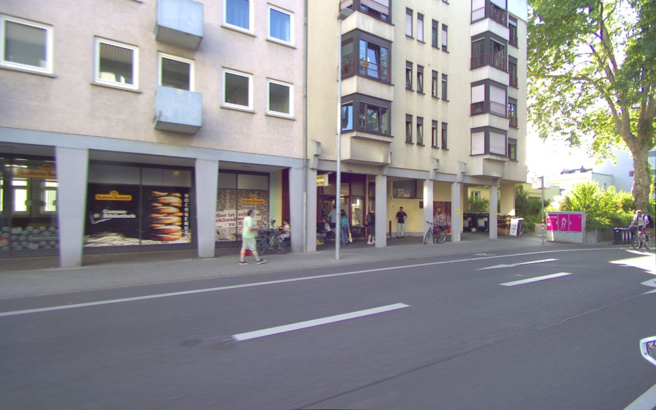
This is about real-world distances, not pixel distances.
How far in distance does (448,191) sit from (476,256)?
460 inches

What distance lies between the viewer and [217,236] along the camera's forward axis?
1502 centimetres

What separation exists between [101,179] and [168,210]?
8.43 ft

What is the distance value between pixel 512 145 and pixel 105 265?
23.7 m

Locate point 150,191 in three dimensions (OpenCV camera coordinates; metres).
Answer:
(-7.28, -0.60, 13.57)

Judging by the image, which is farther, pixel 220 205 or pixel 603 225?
pixel 603 225

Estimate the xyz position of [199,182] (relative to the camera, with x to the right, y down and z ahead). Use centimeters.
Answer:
(-459, -82, 1175)

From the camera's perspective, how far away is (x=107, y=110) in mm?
10287

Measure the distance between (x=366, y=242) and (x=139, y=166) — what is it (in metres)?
10.2

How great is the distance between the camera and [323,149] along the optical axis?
14.4m

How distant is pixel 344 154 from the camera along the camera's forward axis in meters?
14.4

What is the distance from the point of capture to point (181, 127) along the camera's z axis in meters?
11.3

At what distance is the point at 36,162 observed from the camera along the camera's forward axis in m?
13.4

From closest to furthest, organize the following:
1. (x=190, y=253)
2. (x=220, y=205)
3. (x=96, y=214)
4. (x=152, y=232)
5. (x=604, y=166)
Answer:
(x=190, y=253) → (x=96, y=214) → (x=152, y=232) → (x=220, y=205) → (x=604, y=166)

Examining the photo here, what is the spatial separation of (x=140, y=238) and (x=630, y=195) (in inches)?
1464

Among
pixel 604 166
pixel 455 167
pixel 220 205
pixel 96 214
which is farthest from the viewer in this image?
pixel 604 166

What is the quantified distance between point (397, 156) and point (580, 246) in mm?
8982

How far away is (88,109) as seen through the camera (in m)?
10.0

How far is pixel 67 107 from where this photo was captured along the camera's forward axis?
384 inches

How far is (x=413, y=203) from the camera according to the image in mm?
21220

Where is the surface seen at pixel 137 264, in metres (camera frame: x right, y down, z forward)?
(-5.68, 1.62, 9.90)

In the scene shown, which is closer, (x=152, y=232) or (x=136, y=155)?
(x=136, y=155)
